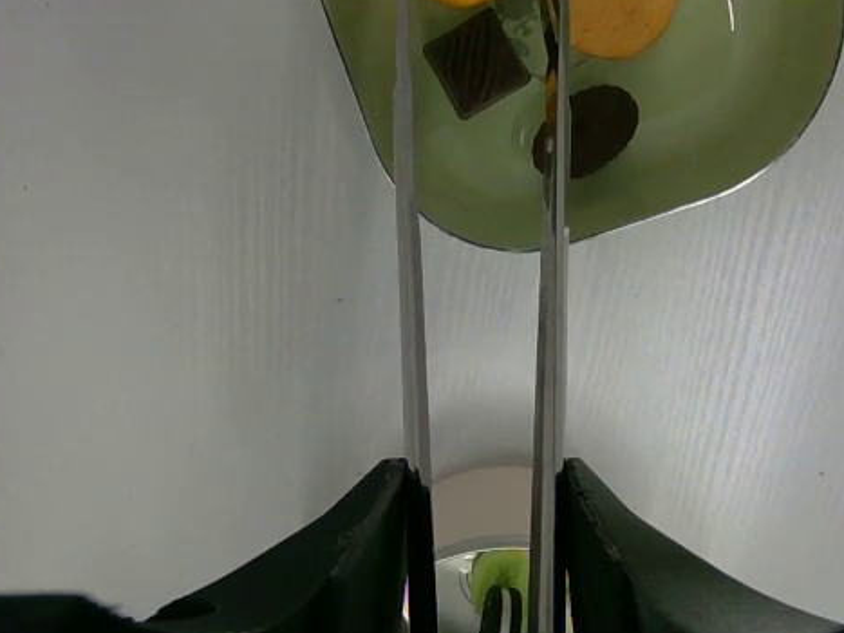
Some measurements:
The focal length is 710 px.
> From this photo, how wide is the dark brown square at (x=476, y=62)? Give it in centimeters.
2.6 cm
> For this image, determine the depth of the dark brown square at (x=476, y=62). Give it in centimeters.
22.6 cm
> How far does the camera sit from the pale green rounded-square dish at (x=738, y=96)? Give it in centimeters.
22.8 cm
